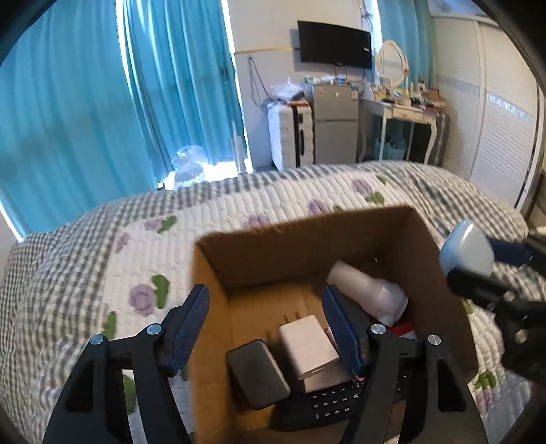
Q1. How far off is the brown cardboard box near <273, 245> from whoever took this picture? A rough figure will do.
A1. 19 cm

Q2. Estimate the distance from the camera to the spot at <204, 344>. A rough figure will do.
A2. 13 cm

Q3. Find the depth of the spot at <321, 231>. A rough figure will do.
A3. 18 cm

Q4. Distance from camera: which is greater, the spot at <217, 87> or the white bottle near <368, 290>?
A4. the spot at <217, 87>

